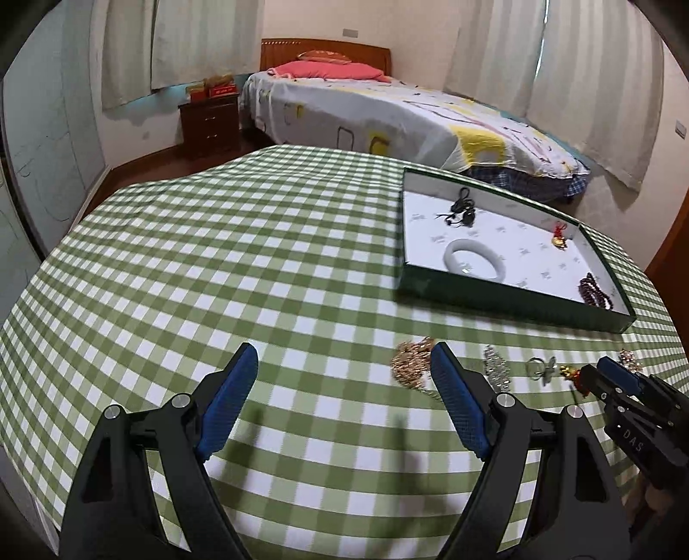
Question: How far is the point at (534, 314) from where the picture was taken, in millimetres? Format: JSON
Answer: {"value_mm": 202}

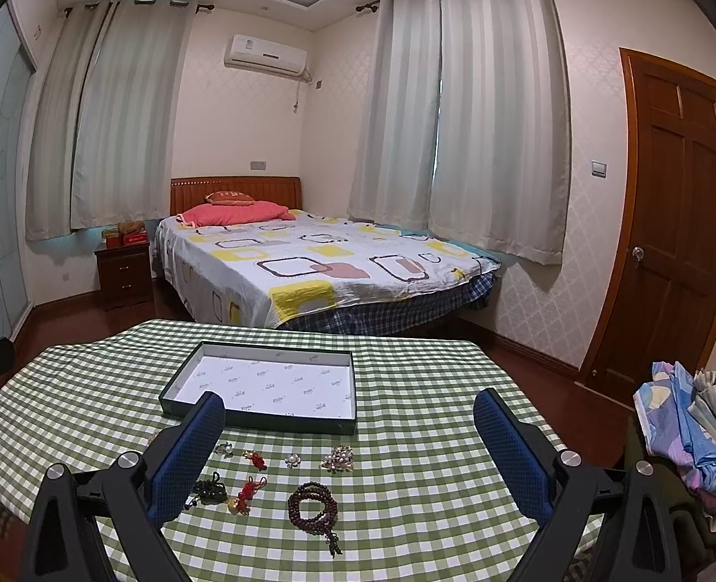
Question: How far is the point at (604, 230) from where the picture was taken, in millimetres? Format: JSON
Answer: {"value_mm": 1247}

